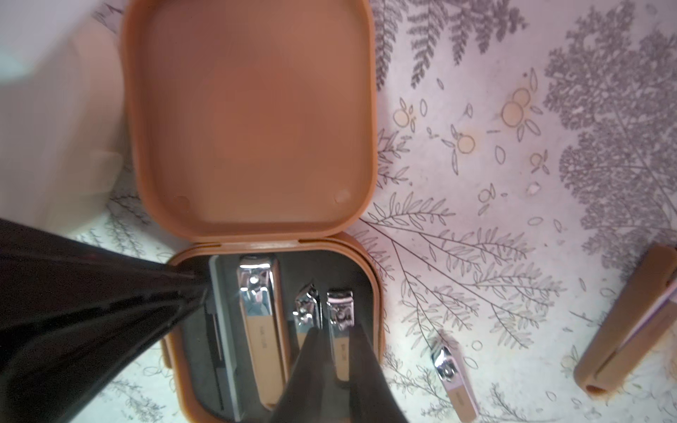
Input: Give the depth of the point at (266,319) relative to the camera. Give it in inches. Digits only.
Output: 4.5
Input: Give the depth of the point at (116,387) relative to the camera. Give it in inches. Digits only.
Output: 5.8
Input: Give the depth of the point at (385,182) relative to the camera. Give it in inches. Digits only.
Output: 4.7
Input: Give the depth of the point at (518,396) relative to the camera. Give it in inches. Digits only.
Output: 5.8
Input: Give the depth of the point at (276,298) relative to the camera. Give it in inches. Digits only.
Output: 4.5
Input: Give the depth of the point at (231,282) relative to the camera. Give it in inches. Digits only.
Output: 4.6
